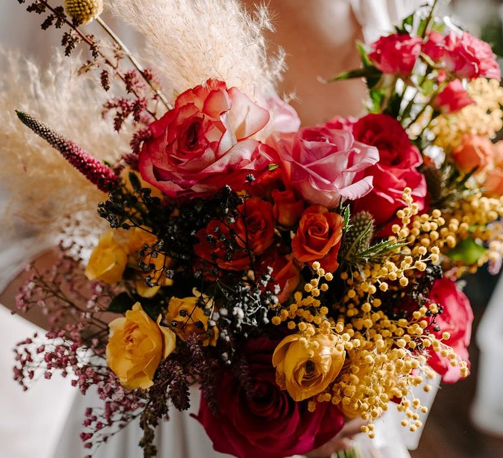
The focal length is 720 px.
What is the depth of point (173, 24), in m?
0.46
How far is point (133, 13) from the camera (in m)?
0.46
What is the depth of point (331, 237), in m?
0.45
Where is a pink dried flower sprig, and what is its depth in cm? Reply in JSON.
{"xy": [73, 154], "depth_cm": 46.0}
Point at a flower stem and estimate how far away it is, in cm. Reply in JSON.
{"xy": [132, 60], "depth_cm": 46.0}
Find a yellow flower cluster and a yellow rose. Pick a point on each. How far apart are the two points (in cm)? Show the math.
Yellow flower cluster: at (371, 328), depth: about 48.5 cm
Yellow rose: at (137, 347), depth: about 46.1 cm
Offset in the image plane: about 15.3 cm
Depth offset = 48.5 - 46.1 = 2.4 cm
Distance = sqrt(offset in the image plane^2 + depth offset^2) = sqrt(15.3^2 + 2.4^2) = 15.5 cm
